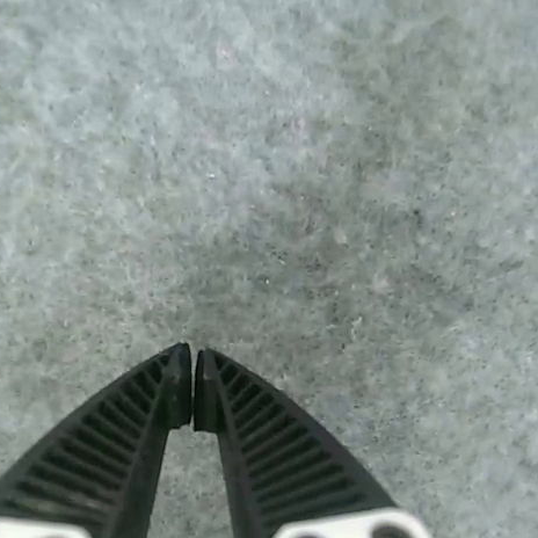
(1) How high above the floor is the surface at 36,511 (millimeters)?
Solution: 65 mm
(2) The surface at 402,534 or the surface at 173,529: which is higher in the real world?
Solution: the surface at 402,534
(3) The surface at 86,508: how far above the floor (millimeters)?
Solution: 64 mm
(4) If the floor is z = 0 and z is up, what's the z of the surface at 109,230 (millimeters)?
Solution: 0 mm
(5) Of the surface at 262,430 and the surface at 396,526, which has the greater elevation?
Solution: the surface at 396,526
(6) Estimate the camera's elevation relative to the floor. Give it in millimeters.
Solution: 144 mm
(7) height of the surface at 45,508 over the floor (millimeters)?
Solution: 64 mm
